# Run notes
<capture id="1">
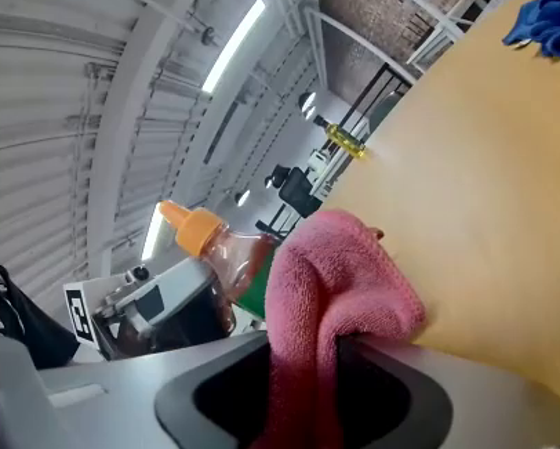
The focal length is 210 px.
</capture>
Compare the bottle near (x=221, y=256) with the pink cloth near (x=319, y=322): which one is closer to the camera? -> pink cloth
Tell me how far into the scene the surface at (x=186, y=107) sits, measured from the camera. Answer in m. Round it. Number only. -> 2.82
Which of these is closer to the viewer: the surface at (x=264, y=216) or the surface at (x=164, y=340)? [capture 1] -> surface at (x=164, y=340)
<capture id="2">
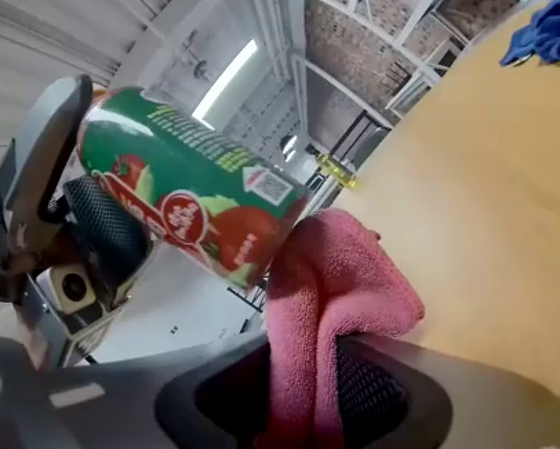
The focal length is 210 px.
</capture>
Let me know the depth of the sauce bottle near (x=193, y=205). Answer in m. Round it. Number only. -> 0.08
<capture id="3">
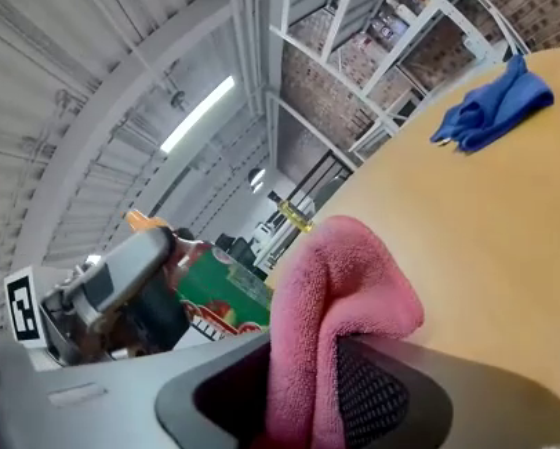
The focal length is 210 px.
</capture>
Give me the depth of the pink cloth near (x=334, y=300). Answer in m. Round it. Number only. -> 0.09
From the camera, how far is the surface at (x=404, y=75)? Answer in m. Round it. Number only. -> 1.42
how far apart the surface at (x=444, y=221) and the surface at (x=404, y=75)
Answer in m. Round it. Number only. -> 2.06
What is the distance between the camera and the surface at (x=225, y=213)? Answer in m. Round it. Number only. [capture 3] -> 4.56
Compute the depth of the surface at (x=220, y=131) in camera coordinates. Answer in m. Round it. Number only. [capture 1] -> 3.67
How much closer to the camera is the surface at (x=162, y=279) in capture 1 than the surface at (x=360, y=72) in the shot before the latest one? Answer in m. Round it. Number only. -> 2.29
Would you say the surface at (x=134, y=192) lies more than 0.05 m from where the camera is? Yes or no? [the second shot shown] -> yes
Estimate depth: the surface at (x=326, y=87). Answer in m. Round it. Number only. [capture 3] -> 2.47
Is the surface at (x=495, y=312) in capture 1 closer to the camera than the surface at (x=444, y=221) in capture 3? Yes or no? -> yes
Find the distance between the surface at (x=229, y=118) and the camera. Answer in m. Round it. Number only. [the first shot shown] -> 3.51
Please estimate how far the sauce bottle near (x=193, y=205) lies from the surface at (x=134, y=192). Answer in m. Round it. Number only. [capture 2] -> 0.03
